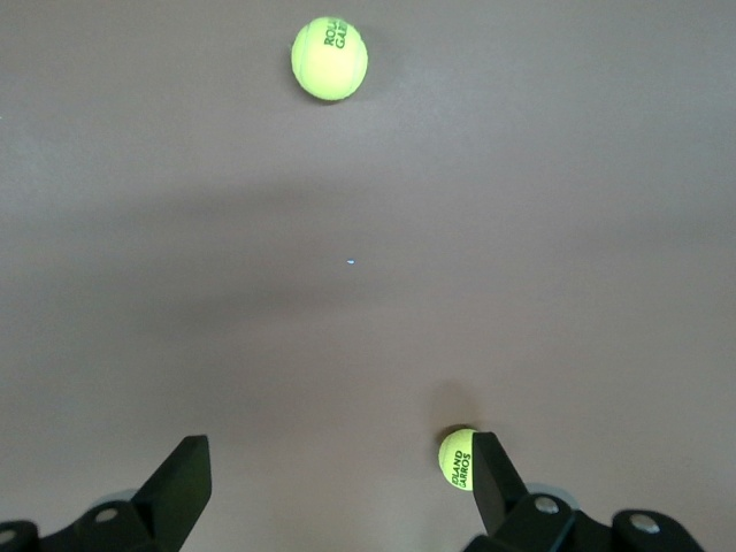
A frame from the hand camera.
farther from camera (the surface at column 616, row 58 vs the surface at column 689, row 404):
the surface at column 689, row 404
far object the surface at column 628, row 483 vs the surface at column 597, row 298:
the surface at column 628, row 483
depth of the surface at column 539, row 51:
17 in
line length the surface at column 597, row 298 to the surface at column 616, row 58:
10 in
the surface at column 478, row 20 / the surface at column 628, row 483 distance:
24 in
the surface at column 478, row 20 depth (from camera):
17 in
